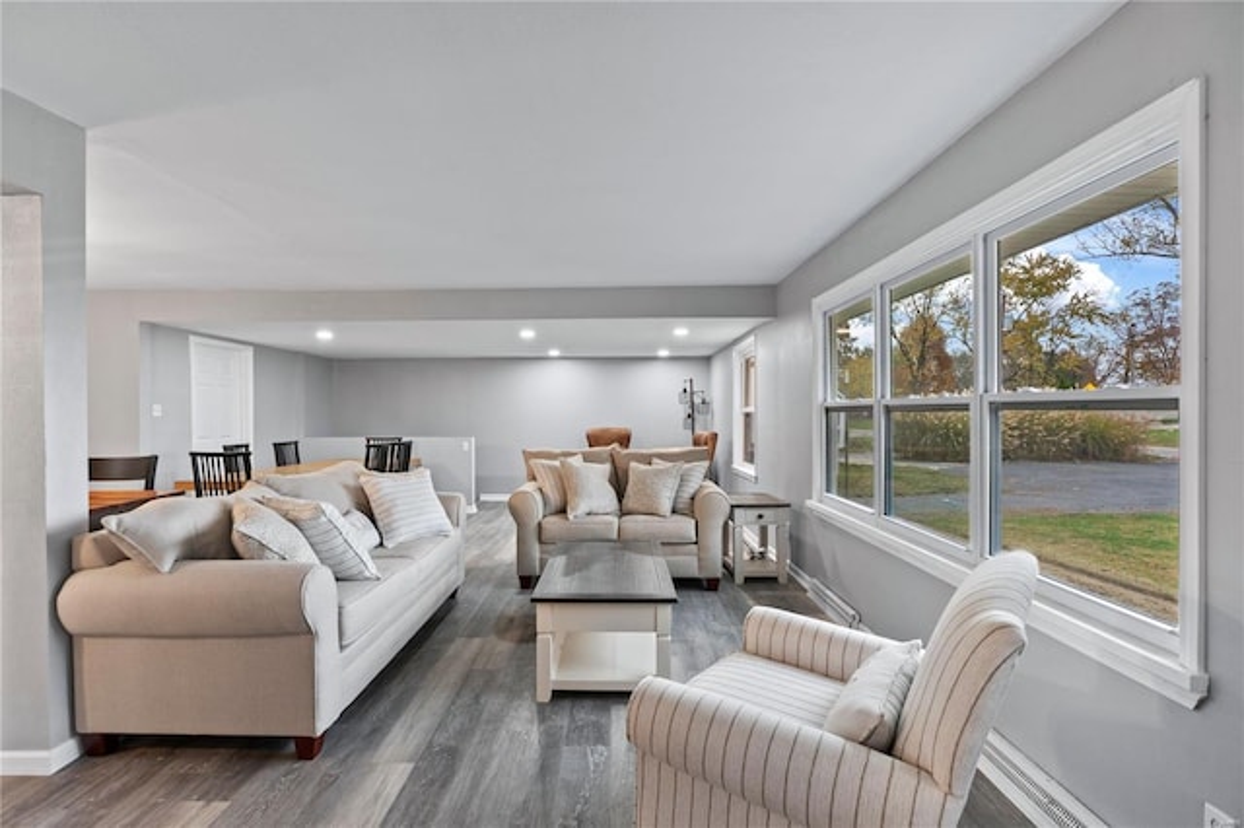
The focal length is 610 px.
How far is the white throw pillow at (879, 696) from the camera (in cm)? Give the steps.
Edges: (914, 640), (877, 751)
Actual size ≈ 26.4 cm
Apparent size = sqrt((914 - 877)^2 + (751 - 640)^2) = 117 px
Depth = focal length * actual size / apparent size = 610 * 26.4 / 117 = 137.6 cm
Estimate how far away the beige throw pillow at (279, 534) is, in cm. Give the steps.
Edges: (232, 545), (310, 545)
Actual size ≈ 32.8 cm
Apparent size = 310 - 232 = 78 px
Depth = focal length * actual size / apparent size = 610 * 32.8 / 78 = 256.5 cm
